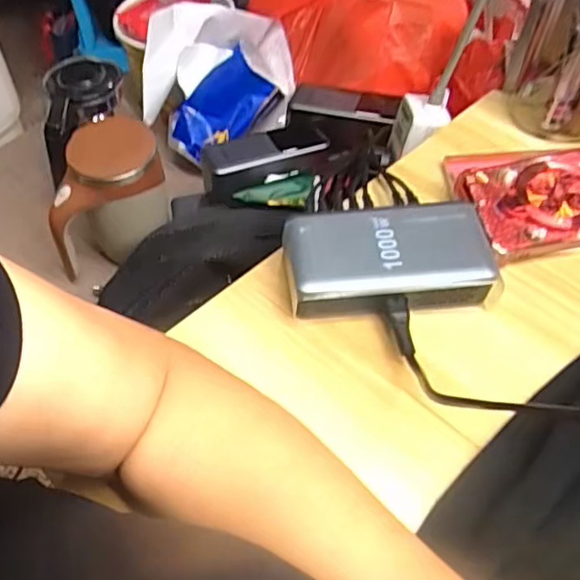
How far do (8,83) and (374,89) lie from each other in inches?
29.39

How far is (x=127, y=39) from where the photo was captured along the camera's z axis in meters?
0.77

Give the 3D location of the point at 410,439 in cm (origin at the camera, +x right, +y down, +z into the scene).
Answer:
(7.1, 9.3, 34.4)

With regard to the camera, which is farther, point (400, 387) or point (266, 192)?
point (266, 192)

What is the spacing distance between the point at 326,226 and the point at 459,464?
0.587 ft

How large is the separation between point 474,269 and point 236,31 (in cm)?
49.2

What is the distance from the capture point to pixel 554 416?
1.129 feet

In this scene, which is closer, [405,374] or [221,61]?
[405,374]

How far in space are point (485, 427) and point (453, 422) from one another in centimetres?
1.8

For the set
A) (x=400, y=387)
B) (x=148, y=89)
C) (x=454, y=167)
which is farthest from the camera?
(x=148, y=89)

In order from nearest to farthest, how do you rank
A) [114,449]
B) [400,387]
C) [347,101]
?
[114,449]
[400,387]
[347,101]

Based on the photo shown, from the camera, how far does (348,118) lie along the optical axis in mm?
668

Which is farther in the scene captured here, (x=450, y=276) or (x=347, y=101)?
(x=347, y=101)

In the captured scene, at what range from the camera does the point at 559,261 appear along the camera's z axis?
438 mm

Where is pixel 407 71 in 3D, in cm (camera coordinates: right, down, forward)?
(11.9, -22.3, 70.5)

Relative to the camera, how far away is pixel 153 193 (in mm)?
737

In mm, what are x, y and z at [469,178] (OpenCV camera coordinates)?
(126, -73, 461)

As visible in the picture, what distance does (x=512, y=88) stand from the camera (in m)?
0.56

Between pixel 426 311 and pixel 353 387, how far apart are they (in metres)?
0.08

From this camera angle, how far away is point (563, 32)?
1.622 ft

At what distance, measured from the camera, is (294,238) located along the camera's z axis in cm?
40.5

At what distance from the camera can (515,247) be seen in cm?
42.9

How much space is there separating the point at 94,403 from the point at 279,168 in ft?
1.49
